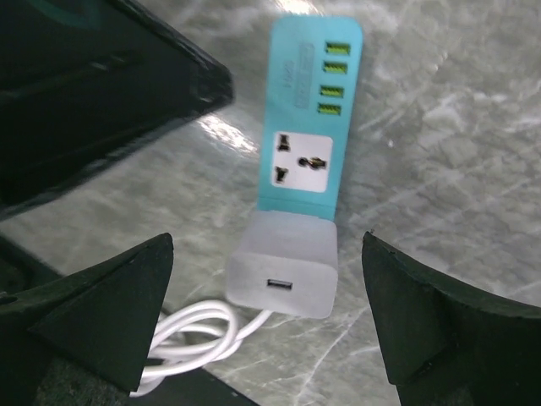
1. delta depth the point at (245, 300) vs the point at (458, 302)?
9.3 centimetres.
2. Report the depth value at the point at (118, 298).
10.2 centimetres.
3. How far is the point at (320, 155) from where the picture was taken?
19.2 centimetres.
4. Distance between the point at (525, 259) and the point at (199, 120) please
24.3 centimetres.
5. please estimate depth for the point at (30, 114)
7.9 centimetres.
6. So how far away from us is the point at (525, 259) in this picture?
22.5 centimetres.
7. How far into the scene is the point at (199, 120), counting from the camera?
22.9 centimetres.
